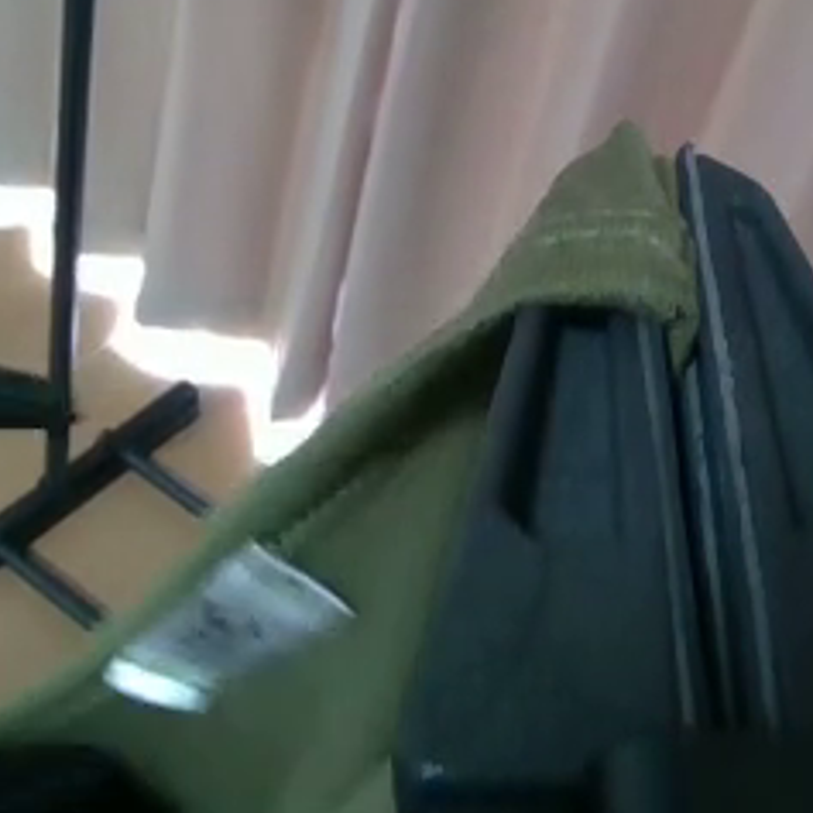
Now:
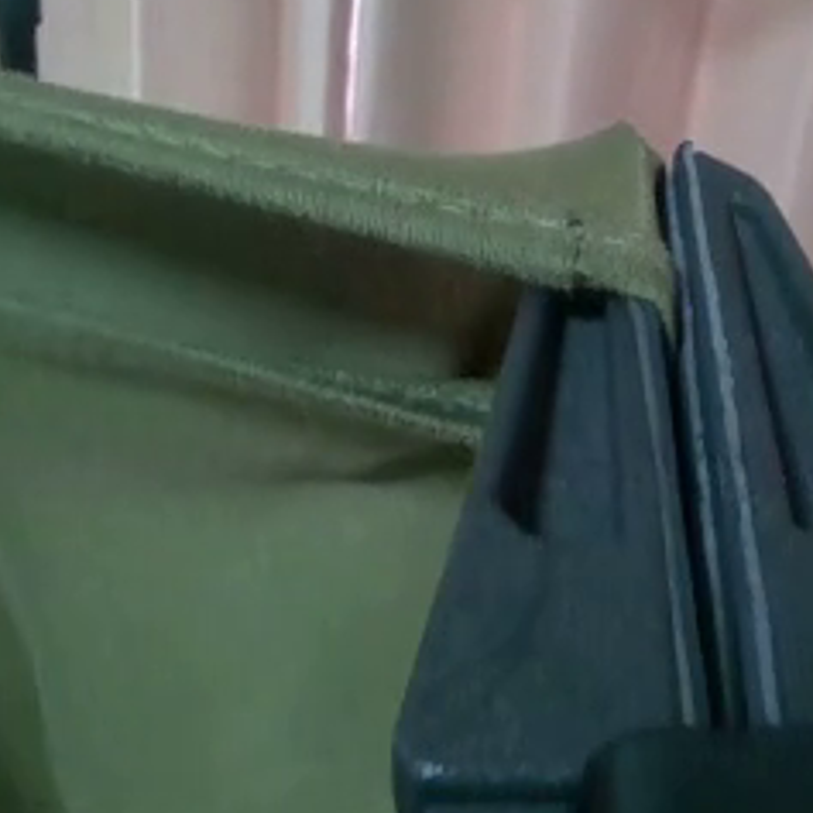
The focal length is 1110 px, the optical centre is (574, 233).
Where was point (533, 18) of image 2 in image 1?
out of view
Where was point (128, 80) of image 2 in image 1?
out of view
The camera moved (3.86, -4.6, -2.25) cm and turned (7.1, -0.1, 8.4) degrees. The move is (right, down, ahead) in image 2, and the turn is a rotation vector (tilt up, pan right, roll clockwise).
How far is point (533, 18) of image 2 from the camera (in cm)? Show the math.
In image 1: out of view, so can't triangulate
Estimated depth ≈ 83.2 cm
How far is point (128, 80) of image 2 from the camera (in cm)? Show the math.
In image 1: out of view, so can't triangulate
Estimated depth ≈ 93.3 cm
